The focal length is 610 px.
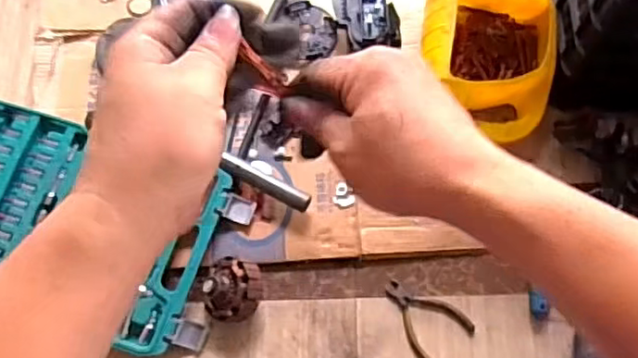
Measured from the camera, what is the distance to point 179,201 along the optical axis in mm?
285

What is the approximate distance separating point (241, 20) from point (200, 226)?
52.0cm

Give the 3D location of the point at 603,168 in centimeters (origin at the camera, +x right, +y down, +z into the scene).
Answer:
(39.3, -1.4, 82.7)

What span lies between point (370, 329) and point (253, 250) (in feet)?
0.609

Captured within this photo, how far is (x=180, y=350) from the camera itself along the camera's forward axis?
79.5 centimetres

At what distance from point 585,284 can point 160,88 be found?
20.5 centimetres

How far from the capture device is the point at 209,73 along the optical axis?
291 millimetres

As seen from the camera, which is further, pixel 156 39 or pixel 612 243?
pixel 156 39

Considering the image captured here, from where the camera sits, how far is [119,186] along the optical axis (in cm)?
26.5

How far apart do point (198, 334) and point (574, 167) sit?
55.7 centimetres

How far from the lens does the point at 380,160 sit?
284mm

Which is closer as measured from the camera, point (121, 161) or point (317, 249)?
point (121, 161)

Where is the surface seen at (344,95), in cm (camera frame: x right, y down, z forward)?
(1.3, -4.2, 30.7)

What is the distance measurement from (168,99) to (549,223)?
0.176m

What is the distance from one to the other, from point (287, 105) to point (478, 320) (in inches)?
21.61

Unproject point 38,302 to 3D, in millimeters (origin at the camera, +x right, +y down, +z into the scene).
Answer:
(-114, 50, 259)

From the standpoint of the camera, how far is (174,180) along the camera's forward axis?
27.6 cm

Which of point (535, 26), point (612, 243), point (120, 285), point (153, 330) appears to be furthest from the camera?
point (535, 26)

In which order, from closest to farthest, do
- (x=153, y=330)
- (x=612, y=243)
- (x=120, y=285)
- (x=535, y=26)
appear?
(x=612, y=243) → (x=120, y=285) → (x=153, y=330) → (x=535, y=26)

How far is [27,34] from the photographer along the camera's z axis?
0.968m

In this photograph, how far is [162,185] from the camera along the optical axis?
0.271 metres

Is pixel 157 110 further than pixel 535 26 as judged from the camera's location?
No

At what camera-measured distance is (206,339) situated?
2.603 ft
